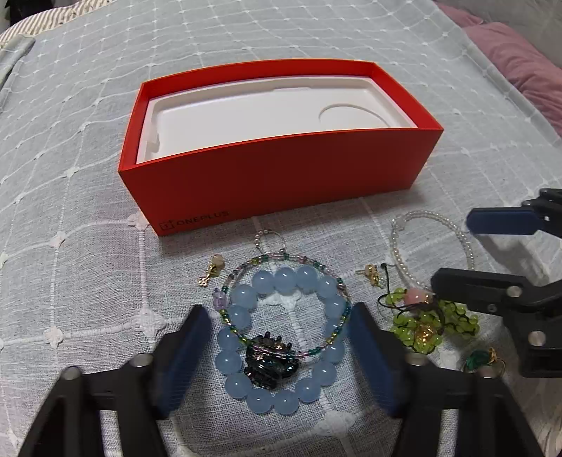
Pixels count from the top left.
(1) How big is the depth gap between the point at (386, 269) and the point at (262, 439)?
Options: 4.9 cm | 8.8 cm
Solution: 4.9 cm
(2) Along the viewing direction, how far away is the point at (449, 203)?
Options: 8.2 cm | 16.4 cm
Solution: 16.4 cm
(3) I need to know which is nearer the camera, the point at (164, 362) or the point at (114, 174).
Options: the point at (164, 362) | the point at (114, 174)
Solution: the point at (164, 362)
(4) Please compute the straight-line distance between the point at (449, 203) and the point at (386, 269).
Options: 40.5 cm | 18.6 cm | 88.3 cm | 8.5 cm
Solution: 8.5 cm
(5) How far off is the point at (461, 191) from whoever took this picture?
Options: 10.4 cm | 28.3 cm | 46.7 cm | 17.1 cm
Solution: 17.1 cm
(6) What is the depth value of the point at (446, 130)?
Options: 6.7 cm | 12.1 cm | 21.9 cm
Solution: 21.9 cm
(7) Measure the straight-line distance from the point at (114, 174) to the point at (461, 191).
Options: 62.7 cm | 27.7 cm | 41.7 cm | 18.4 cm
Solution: 27.7 cm
